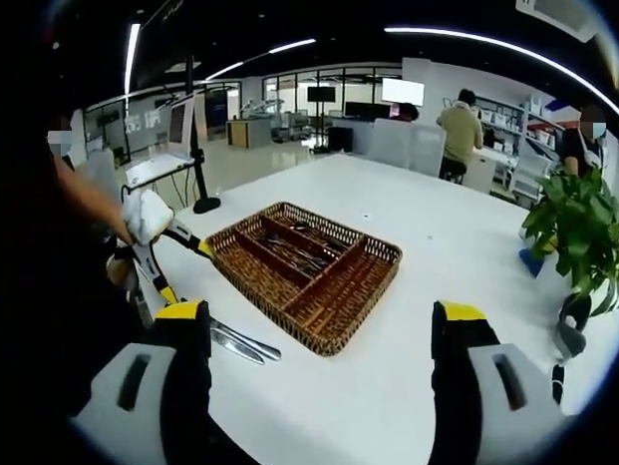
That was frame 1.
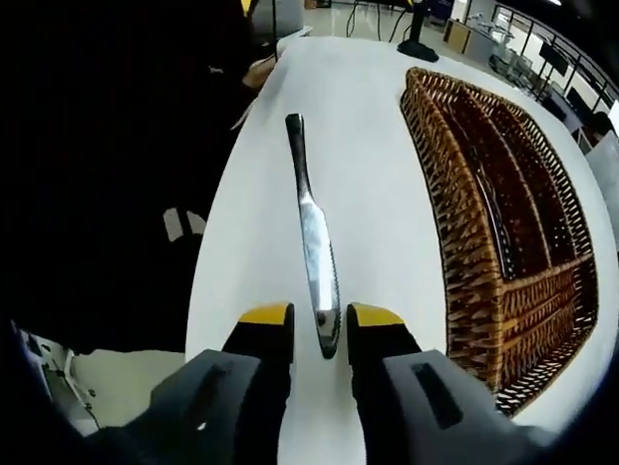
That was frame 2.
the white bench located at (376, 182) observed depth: 0.17m
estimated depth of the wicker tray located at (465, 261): 0.11m
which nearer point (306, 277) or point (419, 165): point (306, 277)
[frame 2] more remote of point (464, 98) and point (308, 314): point (464, 98)
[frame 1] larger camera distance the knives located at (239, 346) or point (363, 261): point (363, 261)
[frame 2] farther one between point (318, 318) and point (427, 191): point (427, 191)
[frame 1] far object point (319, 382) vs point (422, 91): point (422, 91)
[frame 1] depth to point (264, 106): 5.09m
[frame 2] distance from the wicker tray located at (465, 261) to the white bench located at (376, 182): 0.10m
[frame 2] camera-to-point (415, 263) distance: 0.14m
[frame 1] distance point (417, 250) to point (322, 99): 4.50m
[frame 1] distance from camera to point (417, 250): 0.46m
